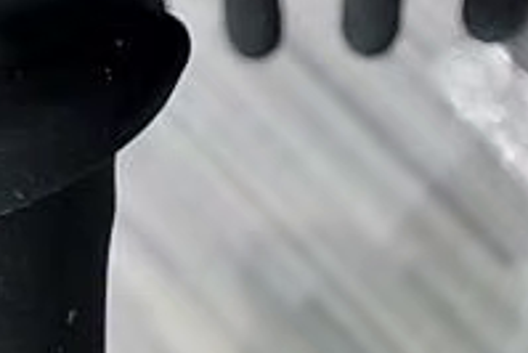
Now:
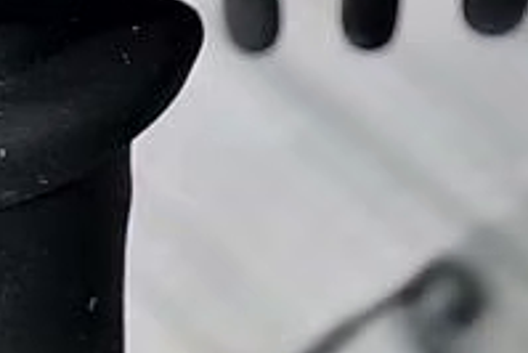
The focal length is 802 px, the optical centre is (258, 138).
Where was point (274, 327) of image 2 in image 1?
[174, 229]
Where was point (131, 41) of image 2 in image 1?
on the gripper
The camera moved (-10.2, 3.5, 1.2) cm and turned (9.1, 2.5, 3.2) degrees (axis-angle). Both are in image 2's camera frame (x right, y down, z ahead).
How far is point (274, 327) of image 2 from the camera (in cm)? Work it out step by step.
Same point in image 1: (174, 229)
Lens distortion: small
Without the rotation = (174, 229) rotated by (-9.1, -2.5, -3.2) degrees = (144, 368)
Shift in x = 144 − 274 = -130 px
Pixels from centre = 144 − 258 = -114 px
Depth = (focal length × move right − pixels from centre × move ahead) / shift = (802 × (-10.2) − (-114) × 1.2) / (-130) = (-8180.4 − (-136.8)) / (-130) = -8043.6 / (-130) = 61.9 cm
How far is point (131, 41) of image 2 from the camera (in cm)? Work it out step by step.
Same point in image 1: it moves with the camera, so can't triangulate
Depth by eye ≈ 6.9 cm
